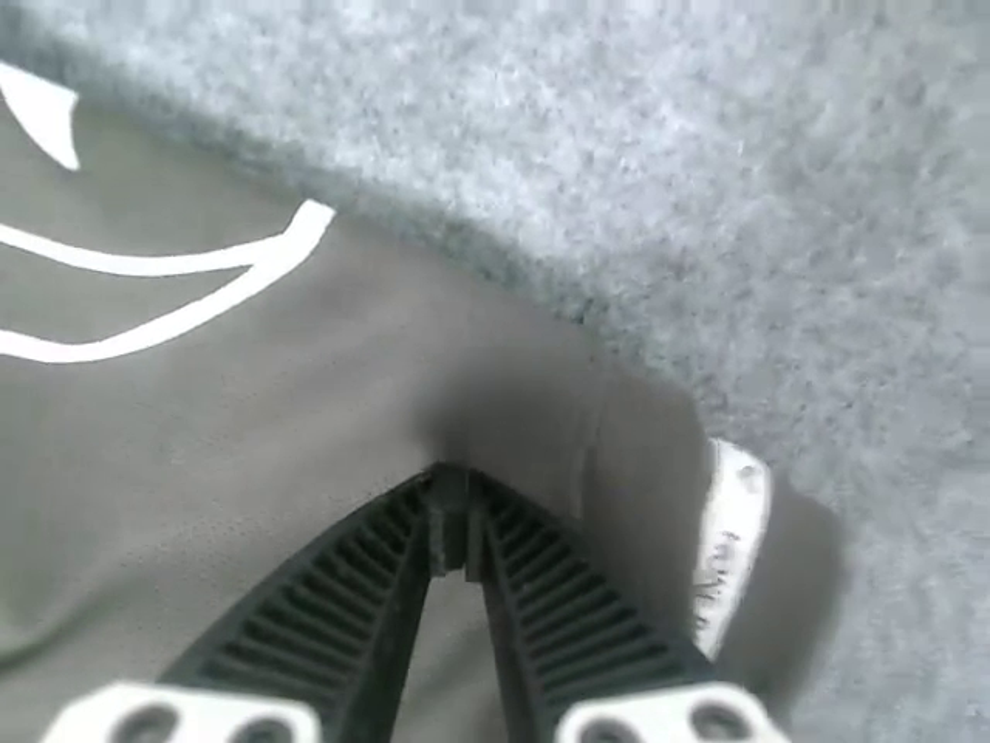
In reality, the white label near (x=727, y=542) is 1.2cm wide.
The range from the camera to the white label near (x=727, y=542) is 13.9cm.
